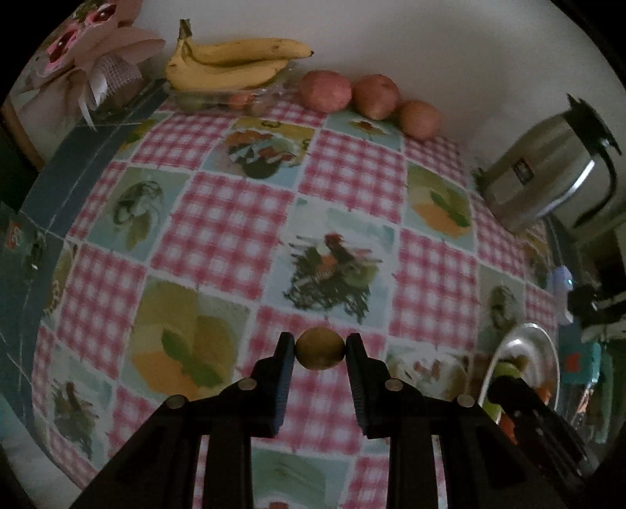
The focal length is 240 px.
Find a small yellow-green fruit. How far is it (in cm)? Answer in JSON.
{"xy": [320, 349], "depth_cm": 10.9}
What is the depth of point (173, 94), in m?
0.228
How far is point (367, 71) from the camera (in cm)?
27.8
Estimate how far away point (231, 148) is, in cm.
25.4
